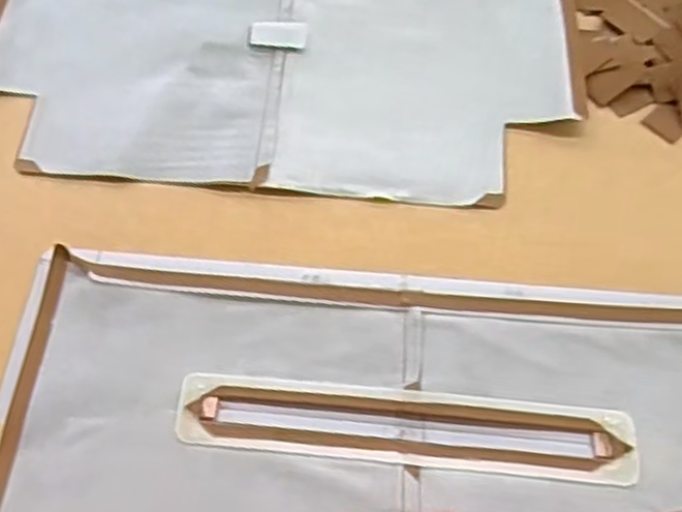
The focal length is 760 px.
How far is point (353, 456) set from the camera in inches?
13.51

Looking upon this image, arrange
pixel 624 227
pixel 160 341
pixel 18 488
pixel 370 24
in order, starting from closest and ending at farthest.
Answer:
pixel 18 488 < pixel 160 341 < pixel 624 227 < pixel 370 24

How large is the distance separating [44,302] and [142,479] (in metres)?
0.101

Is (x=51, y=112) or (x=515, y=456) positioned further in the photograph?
(x=51, y=112)

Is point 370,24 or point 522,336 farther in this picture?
point 370,24

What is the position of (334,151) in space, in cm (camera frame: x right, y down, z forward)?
(-0.4, -5.7, 41.5)

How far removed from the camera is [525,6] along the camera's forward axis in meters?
0.462

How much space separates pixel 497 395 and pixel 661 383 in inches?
2.84

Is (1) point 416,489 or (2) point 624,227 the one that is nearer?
(1) point 416,489

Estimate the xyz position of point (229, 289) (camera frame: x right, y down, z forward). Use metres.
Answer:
(-0.056, 0.016, 0.379)

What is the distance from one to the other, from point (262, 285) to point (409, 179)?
9.8cm

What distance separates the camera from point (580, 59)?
17.35 inches

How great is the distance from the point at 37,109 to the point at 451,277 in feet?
0.818

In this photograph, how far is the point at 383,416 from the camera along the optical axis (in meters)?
0.352

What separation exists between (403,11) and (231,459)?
27.9cm

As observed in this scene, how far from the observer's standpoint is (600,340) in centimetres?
36.8

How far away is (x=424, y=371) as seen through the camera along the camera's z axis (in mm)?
359

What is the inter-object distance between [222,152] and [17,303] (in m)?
0.133

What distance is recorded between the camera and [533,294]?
0.381m

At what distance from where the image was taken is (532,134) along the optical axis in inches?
16.68

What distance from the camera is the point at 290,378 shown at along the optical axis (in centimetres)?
35.7

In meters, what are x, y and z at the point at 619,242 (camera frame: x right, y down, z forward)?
(0.137, -0.007, 0.395)

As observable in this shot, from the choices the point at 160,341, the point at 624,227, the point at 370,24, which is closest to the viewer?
the point at 160,341
